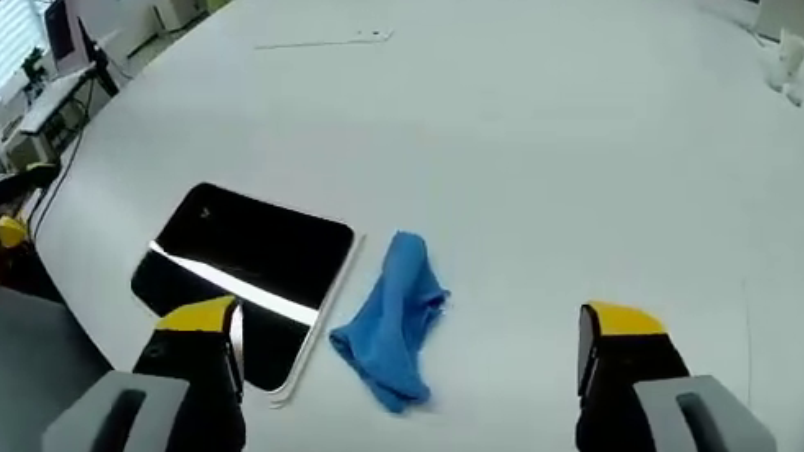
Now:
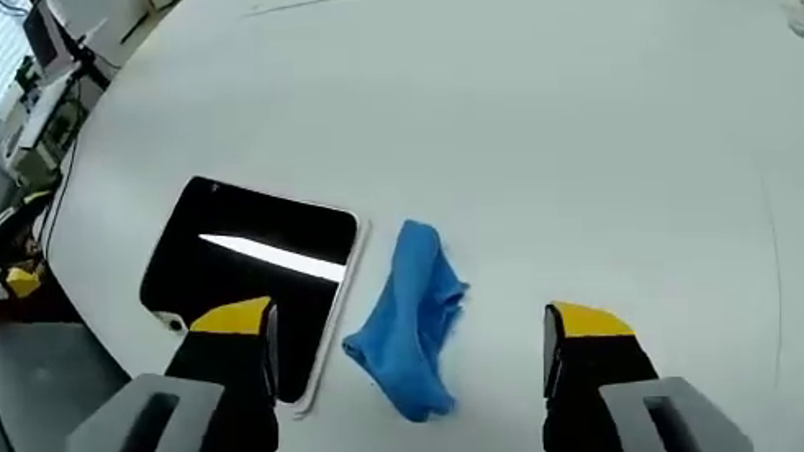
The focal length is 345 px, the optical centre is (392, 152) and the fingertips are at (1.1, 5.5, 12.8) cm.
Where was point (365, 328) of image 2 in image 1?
[354, 321]
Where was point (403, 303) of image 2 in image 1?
[390, 303]
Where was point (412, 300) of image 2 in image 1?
[398, 300]
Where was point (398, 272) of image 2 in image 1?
[388, 275]
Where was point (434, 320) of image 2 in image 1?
[416, 319]
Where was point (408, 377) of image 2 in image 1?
[391, 368]
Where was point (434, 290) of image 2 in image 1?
[418, 293]
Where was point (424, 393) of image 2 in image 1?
[405, 384]
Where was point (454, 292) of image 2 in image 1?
[435, 296]
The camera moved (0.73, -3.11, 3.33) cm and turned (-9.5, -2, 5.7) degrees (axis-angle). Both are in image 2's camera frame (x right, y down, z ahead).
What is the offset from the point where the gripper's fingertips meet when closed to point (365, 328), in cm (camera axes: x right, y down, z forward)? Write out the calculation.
Match in image 1: (354, 321)
Lens distortion: significant, but it mostly cancels in the depth
Without the rotation = (354, 321) rotated by (9.5, 2, -5.7) degrees = (381, 257)
Parallax in y = 257 - 328 = -71 px
Pixels from centre = 257 - 152 = 105 px
Depth = (focal length * move down - pixels from centre * move ahead) / parallax = (345 * (-3.11) - 105 * 3.33) / (-71) = (-1072.95 - 349.65) / (-71) = -1422.6 / (-71) = 20.0 cm
Right of the camera ≈ -1.7 cm
Down from the camera ≈ 11.3 cm
Offset = (right, down, depth) - fingertips = (-1.7, 11.3, 20.0) - (1.1, 5.5, 12.8) = (-2.8, 5.8, 7.2) cm
Between the fingers? no
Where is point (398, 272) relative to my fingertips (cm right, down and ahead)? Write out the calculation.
Match in image 1: (388, 275)
Lens distortion: small
Without the rotation = (388, 275) rotated by (9.5, 2, -5.7) degrees = (409, 213)
Parallax in y = 213 - 272 = -59 px
Pixels from centre = 213 - 152 = 61 px
Depth = (focal length * move down - pixels from centre * move ahead) / parallax = (345 * (-3.11) - 61 * 3.33) / (-59) = (-1072.95 - 203.13) / (-59) = -1276.08 / (-59) = 21.6 cm
Right of the camera ≈ 0.4 cm
Down from the camera ≈ 7.8 cm
Offset = (right, down, depth) - fingertips = (0.4, 7.8, 21.6) - (1.1, 5.5, 12.8) = (-0.7, 2.3, 8.8) cm
Between the fingers? no
